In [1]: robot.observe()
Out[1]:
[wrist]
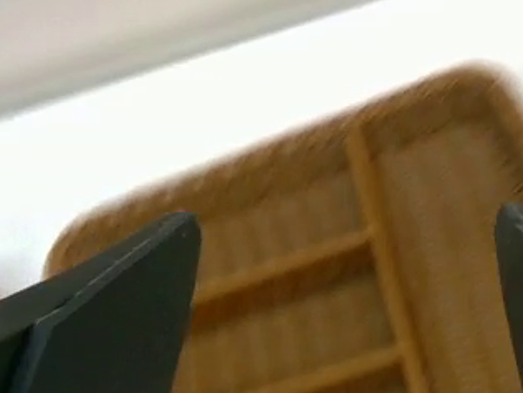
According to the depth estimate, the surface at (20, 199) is 71.1 cm from the camera.
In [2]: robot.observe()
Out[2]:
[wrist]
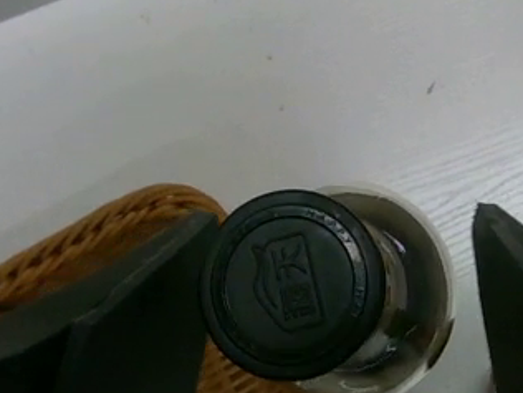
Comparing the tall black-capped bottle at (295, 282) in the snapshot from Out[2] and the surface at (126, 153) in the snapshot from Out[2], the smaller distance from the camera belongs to the tall black-capped bottle at (295, 282) in the snapshot from Out[2].
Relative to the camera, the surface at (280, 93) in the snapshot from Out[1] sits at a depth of 62.0 cm.
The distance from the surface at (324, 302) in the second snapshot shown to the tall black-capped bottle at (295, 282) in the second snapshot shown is 0.6 cm.
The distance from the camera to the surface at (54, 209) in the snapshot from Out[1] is 68.2 cm.
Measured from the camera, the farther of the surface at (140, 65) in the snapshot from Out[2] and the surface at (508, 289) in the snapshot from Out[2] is the surface at (140, 65) in the snapshot from Out[2].
